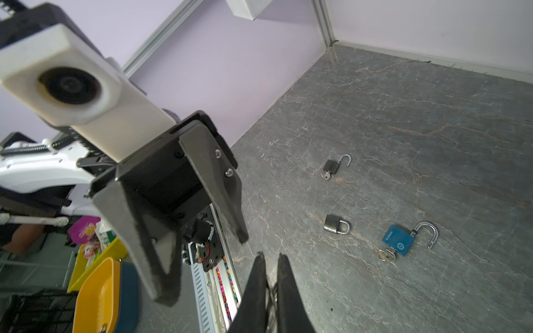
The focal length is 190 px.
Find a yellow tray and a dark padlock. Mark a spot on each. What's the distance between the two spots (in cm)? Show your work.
Yellow tray: pixel (115, 251), depth ≈ 71.5 cm
Dark padlock: pixel (332, 222), depth ≈ 40.2 cm
Gap across the image ≈ 75.2 cm
Depth gap = 71.5 − 40.2 = 31.3 cm
Distance = √(gap across the image² + depth gap²) = √(75.2² + 31.3²) = 81.5 cm
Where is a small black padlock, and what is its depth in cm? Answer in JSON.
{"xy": [332, 165], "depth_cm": 47.1}
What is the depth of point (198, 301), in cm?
49.2
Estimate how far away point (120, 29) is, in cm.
48.6
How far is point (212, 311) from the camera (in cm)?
46.0
